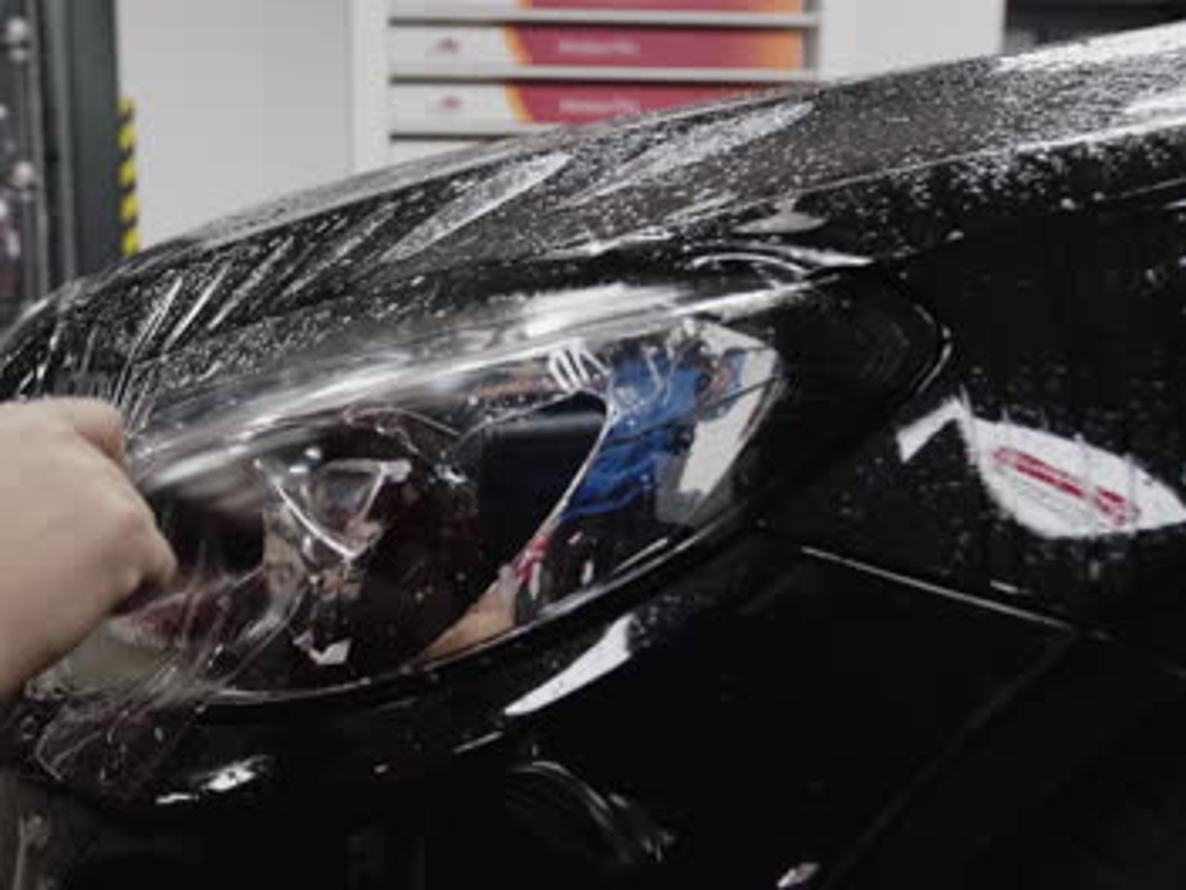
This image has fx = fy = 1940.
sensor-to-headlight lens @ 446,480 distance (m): 1.147
